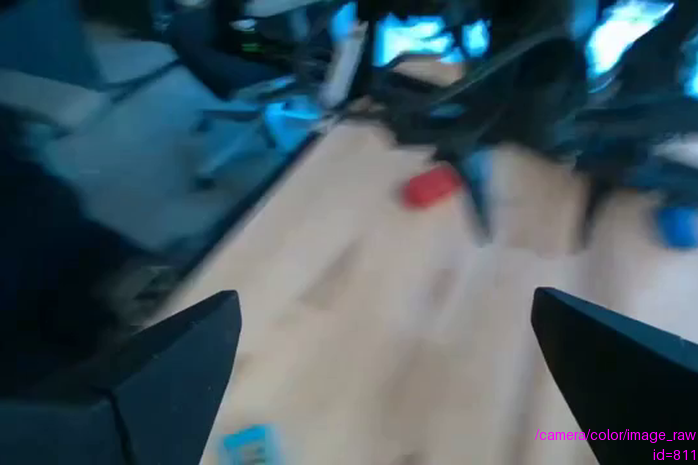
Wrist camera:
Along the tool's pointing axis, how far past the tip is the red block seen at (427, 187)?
For the fingertips to be even with the red block seen at (427, 187), the arm must advance 37.7 cm.
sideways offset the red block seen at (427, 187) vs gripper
Measured sideways from the fingers, the position of the red block seen at (427, 187) is 7.0 cm right.
